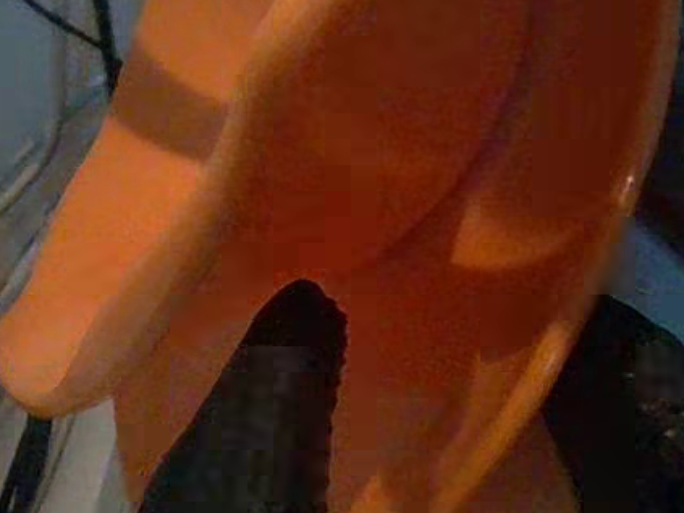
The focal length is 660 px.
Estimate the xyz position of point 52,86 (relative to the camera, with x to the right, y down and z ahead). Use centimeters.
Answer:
(-15.9, -9.3, 36.9)

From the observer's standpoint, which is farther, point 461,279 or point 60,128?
point 60,128

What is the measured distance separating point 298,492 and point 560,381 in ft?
0.13

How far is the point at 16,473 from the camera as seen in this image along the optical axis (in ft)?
0.95

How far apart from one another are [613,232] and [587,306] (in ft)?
0.04

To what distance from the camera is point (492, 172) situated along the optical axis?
11.9cm

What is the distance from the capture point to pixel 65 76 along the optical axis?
366mm

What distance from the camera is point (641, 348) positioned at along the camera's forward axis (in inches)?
2.90

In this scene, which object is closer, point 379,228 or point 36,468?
point 379,228

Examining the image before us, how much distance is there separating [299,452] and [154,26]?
0.658ft

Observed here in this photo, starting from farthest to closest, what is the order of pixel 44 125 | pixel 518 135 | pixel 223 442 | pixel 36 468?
1. pixel 44 125
2. pixel 36 468
3. pixel 518 135
4. pixel 223 442

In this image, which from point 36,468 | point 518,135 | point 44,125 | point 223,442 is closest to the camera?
point 223,442

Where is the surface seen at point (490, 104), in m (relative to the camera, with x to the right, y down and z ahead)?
(0.027, -0.027, 0.117)

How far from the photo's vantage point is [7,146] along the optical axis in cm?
38.8

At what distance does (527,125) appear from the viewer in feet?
0.37

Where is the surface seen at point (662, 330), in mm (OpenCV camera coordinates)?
(39, 9, 76)

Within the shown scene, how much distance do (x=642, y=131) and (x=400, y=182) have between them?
0.141ft

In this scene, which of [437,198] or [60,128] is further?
[60,128]

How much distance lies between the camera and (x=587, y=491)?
0.08 metres

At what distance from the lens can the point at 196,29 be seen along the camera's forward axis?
222 mm

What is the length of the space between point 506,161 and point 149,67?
0.524 feet

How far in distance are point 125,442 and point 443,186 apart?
0.336ft

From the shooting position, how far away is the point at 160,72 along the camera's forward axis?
9.03 inches
